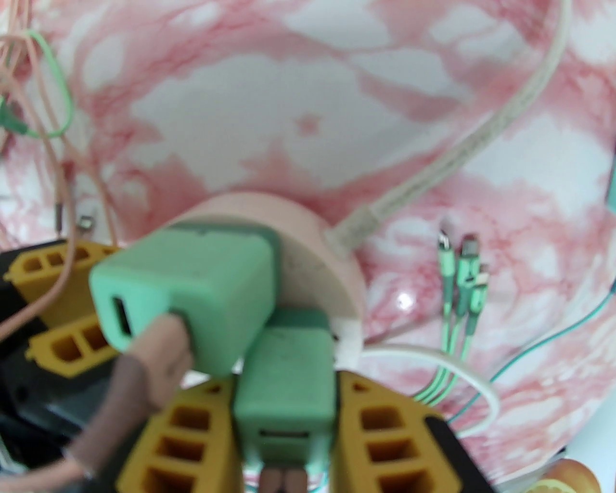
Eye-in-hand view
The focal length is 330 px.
Out of the spot at pixel (499, 382) and the spot at pixel (246, 172), which one is the farther away? Use a full sentence.
Answer:
Comparing the spot at pixel (246, 172) and the spot at pixel (499, 382), the more distant object is the spot at pixel (499, 382).
Can you tell me whether the spot at pixel (66, 418) or the spot at pixel (239, 67) is closer to the camera? Use a full sentence.
Answer:
Measured from the camera, the closer of the spot at pixel (66, 418) and the spot at pixel (239, 67) is the spot at pixel (66, 418).
What depth does the camera see the spot at pixel (46, 104) at? Answer in cm. Use a full sentence.
Answer:
Measured from the camera, the spot at pixel (46, 104) is 12.6 centimeters away.
Find which of the spot at pixel (350, 343) and the spot at pixel (219, 255) lies farther from the camera. Use a full sentence.
Answer:
Of the spot at pixel (350, 343) and the spot at pixel (219, 255), the more distant from the viewpoint is the spot at pixel (350, 343).
What's the length of the vector from the spot at pixel (239, 67) to the spot at pixel (219, 255)? Answer in cm. Use a full sentence.
Answer:
The spot at pixel (239, 67) and the spot at pixel (219, 255) sit about 7.8 centimeters from each other.
